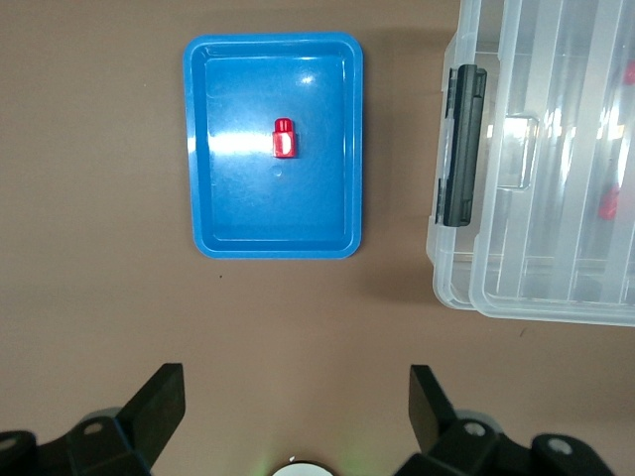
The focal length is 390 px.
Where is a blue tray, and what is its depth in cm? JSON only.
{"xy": [203, 149], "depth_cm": 59.6}
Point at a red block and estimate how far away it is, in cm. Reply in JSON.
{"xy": [284, 137], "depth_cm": 57.0}
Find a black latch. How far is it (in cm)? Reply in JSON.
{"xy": [462, 160], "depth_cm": 43.6}
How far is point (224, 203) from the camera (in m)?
0.620
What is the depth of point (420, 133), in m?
0.595
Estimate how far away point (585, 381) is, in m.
0.661
